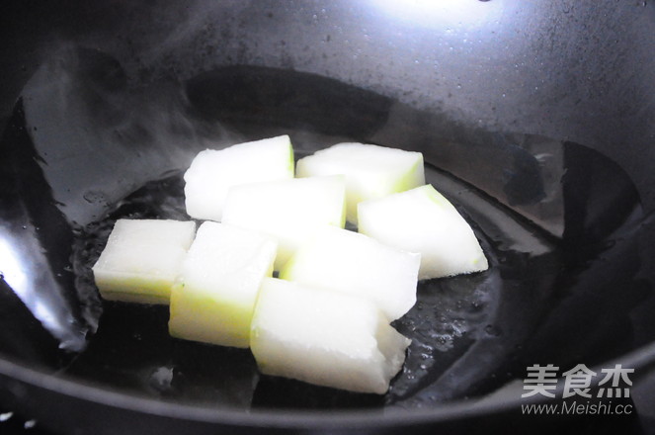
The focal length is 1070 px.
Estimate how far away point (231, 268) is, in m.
0.34
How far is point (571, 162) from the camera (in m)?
0.40
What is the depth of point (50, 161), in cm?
39.4
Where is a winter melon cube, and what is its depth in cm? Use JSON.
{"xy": [324, 337], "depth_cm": 31.7}
